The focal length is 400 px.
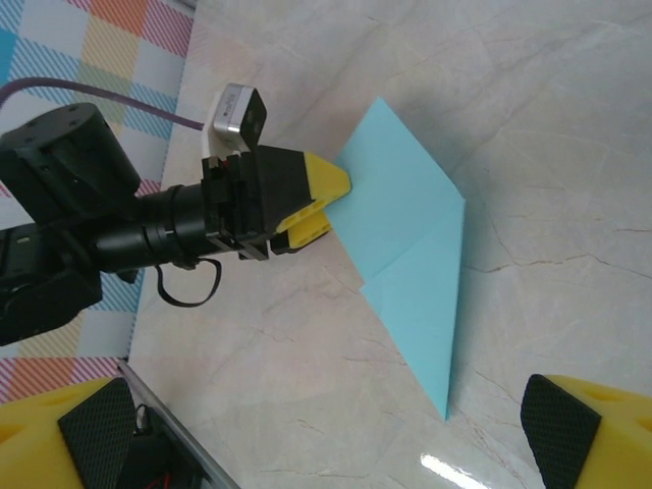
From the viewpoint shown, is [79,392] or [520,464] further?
[520,464]

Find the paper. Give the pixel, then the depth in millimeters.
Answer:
(408,224), 259 millimeters

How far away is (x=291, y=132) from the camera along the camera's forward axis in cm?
42.1

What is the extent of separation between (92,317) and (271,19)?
23.65 inches

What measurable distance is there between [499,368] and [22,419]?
8.38 inches

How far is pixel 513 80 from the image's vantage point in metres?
0.24

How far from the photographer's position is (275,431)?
358 millimetres

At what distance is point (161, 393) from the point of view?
0.58m

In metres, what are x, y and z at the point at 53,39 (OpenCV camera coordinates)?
(-0.459, -0.354, 0.679)

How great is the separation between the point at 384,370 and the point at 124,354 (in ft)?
2.20

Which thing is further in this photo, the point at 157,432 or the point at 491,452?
the point at 157,432

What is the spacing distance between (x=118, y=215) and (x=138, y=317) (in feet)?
1.64

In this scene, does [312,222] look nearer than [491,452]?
No

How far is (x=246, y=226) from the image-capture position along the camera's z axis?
0.27m

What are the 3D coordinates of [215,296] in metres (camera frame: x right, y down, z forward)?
(-0.130, 0.063, 0.494)

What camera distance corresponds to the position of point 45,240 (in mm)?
275

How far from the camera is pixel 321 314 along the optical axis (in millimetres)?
337

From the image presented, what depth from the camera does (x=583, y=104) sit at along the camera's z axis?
206 millimetres
